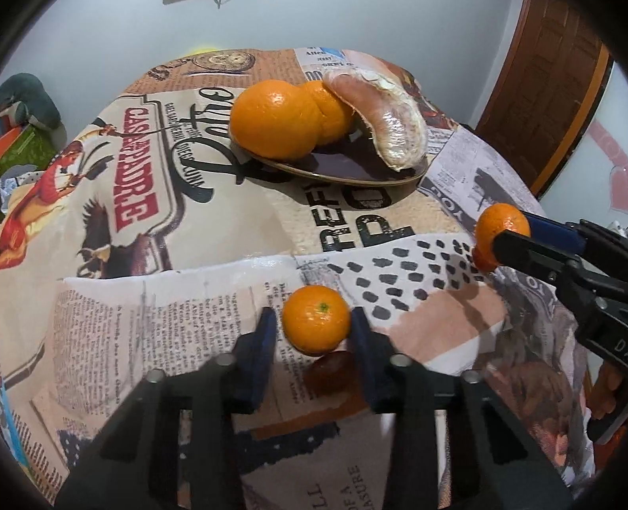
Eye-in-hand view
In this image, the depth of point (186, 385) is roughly 6.6 centimeters.
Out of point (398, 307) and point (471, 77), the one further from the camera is point (471, 77).
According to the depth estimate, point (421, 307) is 13.9 centimeters from the camera.
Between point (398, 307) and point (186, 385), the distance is 11.9 centimeters.
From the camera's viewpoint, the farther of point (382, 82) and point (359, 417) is point (382, 82).
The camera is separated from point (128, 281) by 12.2 centimeters.
